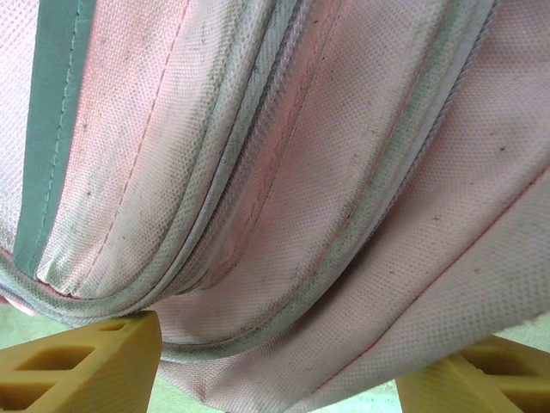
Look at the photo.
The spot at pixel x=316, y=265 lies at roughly 8.1cm from the camera.
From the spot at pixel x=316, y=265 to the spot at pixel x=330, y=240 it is 0.7cm.
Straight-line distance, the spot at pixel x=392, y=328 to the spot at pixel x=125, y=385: 6.1cm.
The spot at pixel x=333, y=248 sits 7.9cm from the camera.
